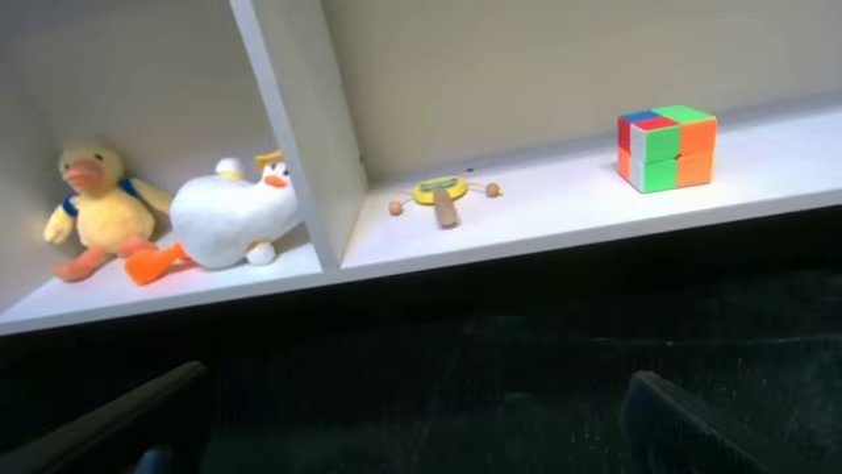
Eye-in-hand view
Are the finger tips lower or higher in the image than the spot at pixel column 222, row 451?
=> higher
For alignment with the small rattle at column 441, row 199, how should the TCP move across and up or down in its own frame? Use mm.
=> right: 14 mm, then down: 71 mm
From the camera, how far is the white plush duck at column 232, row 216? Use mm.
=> 330 mm
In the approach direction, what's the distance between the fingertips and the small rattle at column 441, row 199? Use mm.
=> 271 mm
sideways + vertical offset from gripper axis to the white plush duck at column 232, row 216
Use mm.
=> left: 148 mm, then down: 66 mm
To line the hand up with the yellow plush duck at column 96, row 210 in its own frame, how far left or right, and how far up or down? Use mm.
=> left: 317 mm, then down: 96 mm
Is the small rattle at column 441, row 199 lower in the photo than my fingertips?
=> no
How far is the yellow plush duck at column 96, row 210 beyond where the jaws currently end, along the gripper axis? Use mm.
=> 299 mm
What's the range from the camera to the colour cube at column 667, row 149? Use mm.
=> 308 mm
